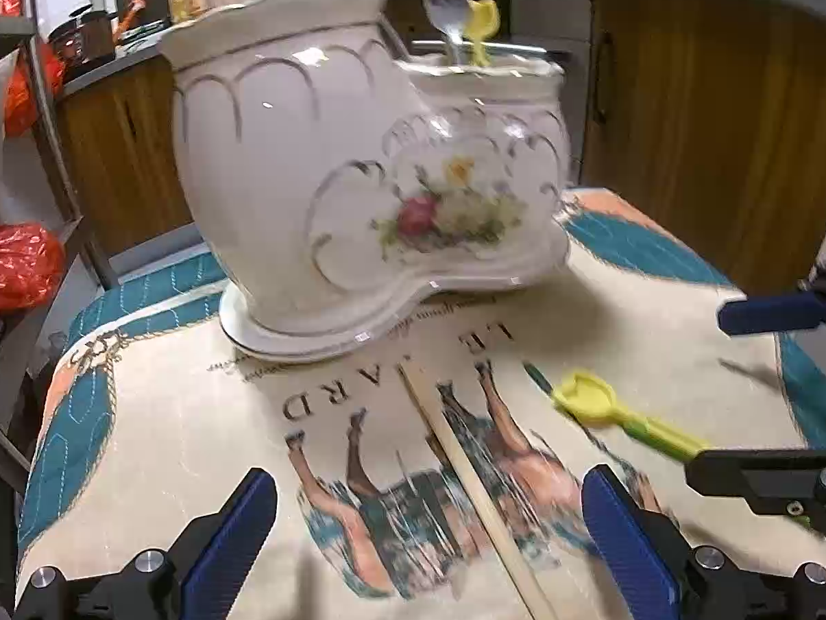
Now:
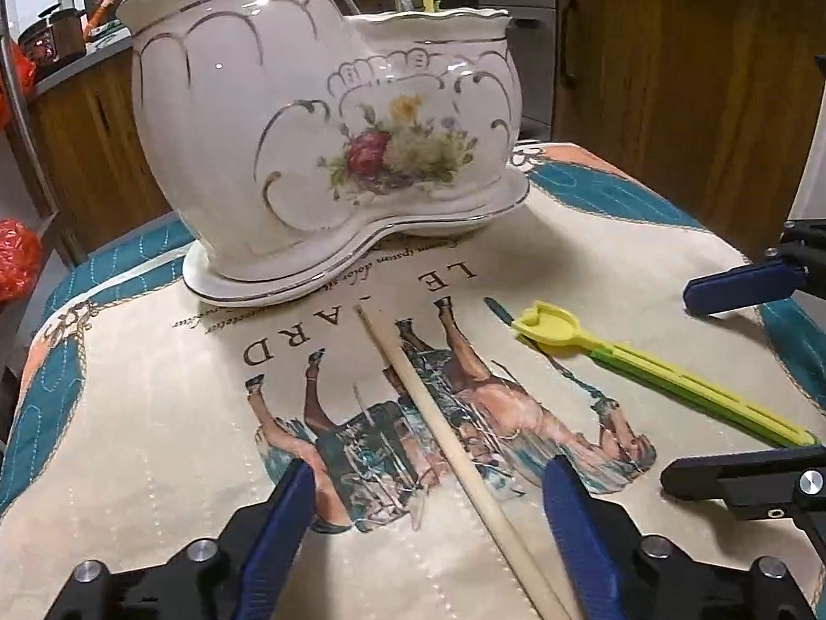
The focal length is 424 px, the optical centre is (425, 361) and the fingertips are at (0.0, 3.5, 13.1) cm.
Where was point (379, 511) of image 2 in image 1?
[421, 579]
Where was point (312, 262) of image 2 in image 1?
[356, 319]
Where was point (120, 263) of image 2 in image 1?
[151, 294]
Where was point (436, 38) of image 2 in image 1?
[491, 97]
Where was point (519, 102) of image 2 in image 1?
[567, 163]
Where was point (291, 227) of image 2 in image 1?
[337, 286]
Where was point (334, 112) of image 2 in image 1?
[388, 173]
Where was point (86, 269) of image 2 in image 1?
[115, 296]
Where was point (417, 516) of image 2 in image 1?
[457, 586]
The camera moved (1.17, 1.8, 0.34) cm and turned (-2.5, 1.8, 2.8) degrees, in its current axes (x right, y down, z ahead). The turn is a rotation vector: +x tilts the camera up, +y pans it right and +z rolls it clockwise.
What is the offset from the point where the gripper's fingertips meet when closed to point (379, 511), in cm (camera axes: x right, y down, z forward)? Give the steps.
Same point in image 1: (421, 579)
Lens distortion: too large to triangulate
Estimated depth ≈ 11.9 cm
Right of the camera ≈ -1.4 cm
Down from the camera ≈ 4.4 cm
Offset = (right, down, depth) − fingertips = (-1.4, 4.4, 11.9) − (0.0, 3.5, 13.1) = (-1.4, 0.9, -1.2) cm
Between the fingers? yes
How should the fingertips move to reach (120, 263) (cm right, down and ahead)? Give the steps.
Same point in image 1: (151, 294)
Lens distortion: too large to triangulate
Estimated depth ≈ 20.7 cm
Right of the camera ≈ -18.9 cm
Down from the camera ≈ -6.1 cm
Offset = (right, down, depth) − fingertips = (-18.9, -6.1, 20.7) − (0.0, 3.5, 13.1) = (-18.9, -9.6, 7.6) cm
Between the fingers? no
